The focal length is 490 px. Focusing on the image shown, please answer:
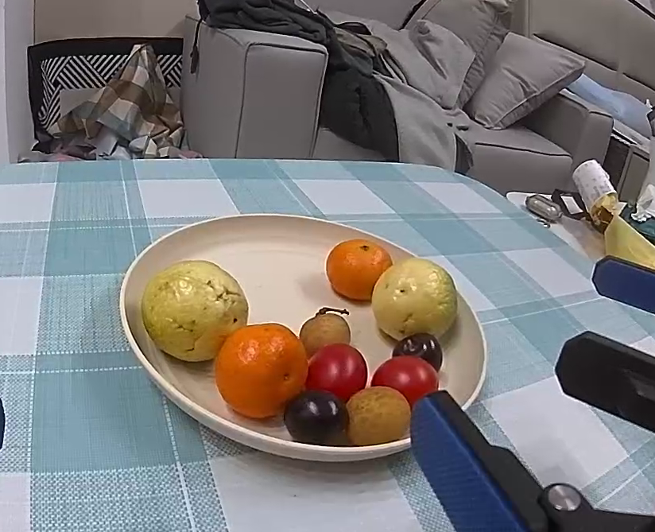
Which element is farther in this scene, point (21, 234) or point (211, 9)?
point (211, 9)

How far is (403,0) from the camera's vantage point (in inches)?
63.75

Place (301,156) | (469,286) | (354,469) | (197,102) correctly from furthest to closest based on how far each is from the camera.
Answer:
(197,102), (301,156), (469,286), (354,469)

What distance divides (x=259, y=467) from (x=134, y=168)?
0.332 metres

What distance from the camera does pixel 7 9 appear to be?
0.836m

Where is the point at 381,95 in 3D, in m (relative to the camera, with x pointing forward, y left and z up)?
(1.076, -0.136, 0.386)

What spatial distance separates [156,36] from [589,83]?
1.731 metres

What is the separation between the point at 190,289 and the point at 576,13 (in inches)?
98.43

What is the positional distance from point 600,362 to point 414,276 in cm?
14.1

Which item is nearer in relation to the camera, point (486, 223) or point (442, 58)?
point (486, 223)

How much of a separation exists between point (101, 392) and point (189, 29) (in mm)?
1456

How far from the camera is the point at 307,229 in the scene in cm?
33.7

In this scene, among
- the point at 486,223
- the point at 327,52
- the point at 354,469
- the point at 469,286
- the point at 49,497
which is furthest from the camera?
the point at 327,52

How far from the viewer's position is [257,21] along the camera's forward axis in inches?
38.20

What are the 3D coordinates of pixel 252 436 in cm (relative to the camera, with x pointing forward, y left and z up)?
(17.0, 2.5, -6.3)

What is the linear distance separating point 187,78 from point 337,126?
0.608 metres

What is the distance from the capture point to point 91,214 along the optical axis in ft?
1.112

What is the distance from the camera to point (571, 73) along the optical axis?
1.415 meters

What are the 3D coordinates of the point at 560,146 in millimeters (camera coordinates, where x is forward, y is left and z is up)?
(1537, -837, 392)

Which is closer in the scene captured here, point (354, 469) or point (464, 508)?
point (464, 508)

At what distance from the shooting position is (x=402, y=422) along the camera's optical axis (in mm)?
193

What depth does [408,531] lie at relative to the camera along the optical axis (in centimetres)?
17.9

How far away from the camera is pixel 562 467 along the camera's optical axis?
0.223 meters
